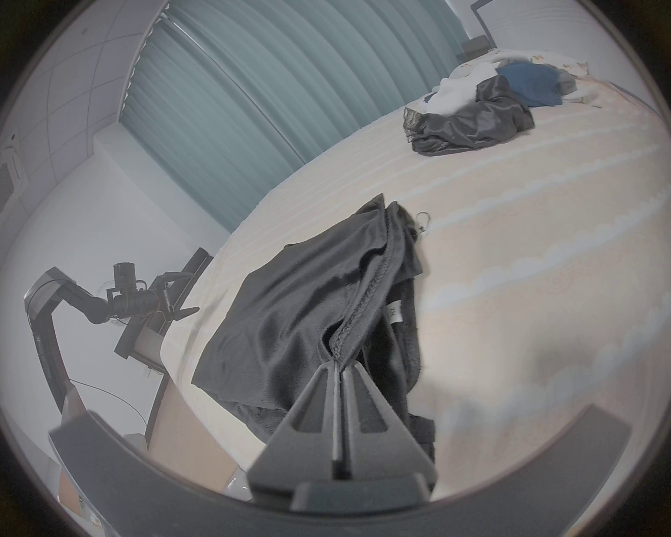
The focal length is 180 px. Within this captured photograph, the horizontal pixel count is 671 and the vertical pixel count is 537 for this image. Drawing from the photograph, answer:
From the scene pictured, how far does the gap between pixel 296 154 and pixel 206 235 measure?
1.655 m

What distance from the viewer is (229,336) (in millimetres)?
229

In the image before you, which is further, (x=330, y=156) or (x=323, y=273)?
(x=330, y=156)

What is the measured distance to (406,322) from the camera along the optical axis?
0.370 feet

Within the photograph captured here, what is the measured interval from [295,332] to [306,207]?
0.363m

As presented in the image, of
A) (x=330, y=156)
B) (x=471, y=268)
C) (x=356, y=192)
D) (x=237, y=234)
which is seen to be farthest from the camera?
(x=237, y=234)

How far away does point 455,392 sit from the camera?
7.5 cm

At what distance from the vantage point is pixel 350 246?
7.28 inches

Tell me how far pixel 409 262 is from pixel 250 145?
1959 mm

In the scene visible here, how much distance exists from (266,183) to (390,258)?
2003 millimetres

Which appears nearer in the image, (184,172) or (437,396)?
(437,396)

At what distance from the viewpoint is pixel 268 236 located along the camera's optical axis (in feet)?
1.594

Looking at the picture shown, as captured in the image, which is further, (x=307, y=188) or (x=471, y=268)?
(x=307, y=188)

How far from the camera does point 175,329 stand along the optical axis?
0.599 m

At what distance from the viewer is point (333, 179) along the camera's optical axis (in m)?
0.470

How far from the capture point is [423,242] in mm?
156

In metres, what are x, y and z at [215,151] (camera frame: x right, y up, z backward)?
(-1.260, 1.241, -1.488)

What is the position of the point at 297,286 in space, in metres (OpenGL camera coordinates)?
(-0.043, -0.020, -0.204)

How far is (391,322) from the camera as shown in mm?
114

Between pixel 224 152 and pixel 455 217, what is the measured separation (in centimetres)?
217.6

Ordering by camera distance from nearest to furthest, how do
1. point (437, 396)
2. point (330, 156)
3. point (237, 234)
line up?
point (437, 396) → point (330, 156) → point (237, 234)

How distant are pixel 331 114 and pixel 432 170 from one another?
4.796 feet

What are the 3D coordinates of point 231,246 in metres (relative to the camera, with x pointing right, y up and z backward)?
(-0.506, 0.110, -0.810)
